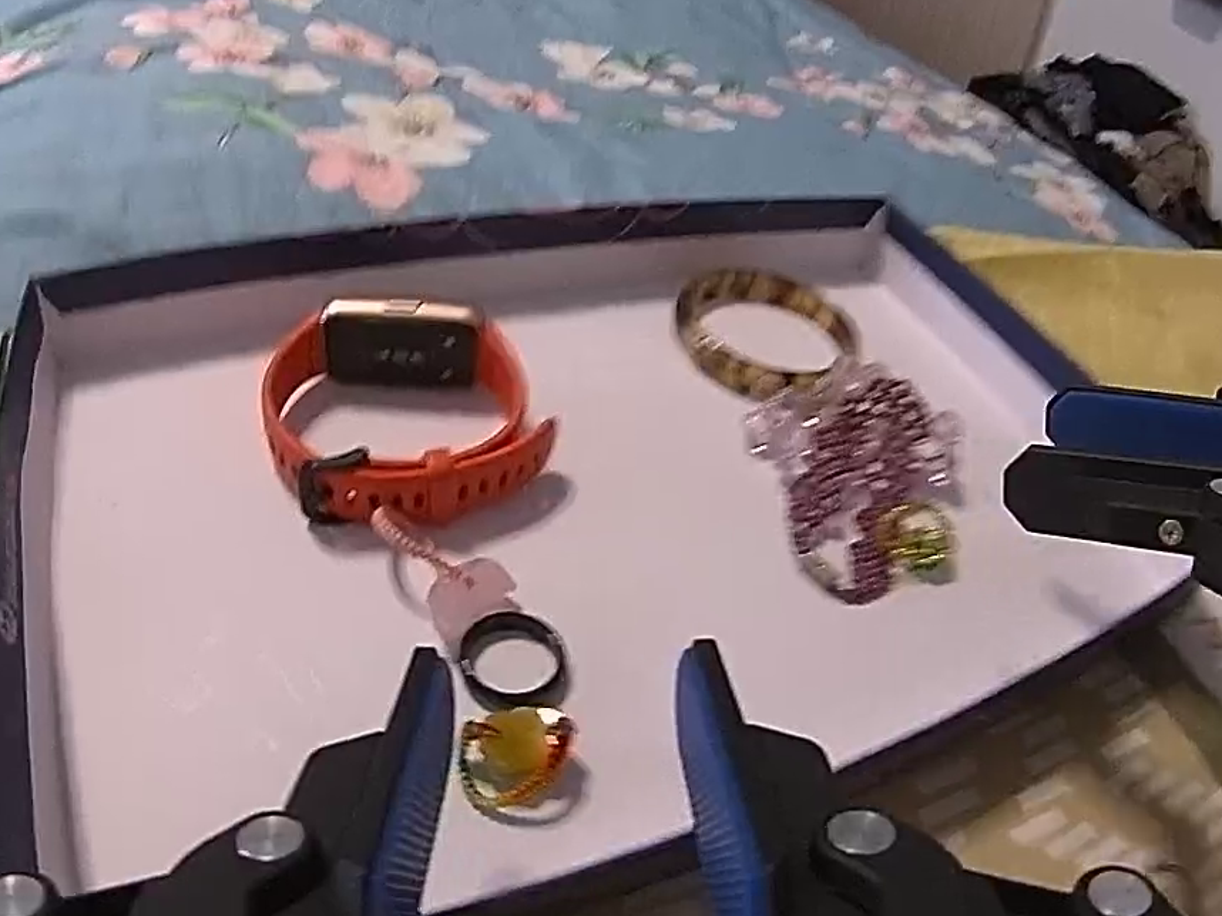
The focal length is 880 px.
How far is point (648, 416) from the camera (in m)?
0.24
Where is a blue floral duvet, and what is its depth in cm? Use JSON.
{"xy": [137, 46], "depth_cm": 52.7}
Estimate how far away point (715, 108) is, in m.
0.71
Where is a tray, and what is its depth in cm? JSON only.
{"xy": [177, 637], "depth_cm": 17.0}
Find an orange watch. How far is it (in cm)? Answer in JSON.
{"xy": [358, 342], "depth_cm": 22.4}
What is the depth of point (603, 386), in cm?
24.8
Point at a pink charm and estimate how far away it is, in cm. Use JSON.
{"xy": [469, 593], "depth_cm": 17.9}
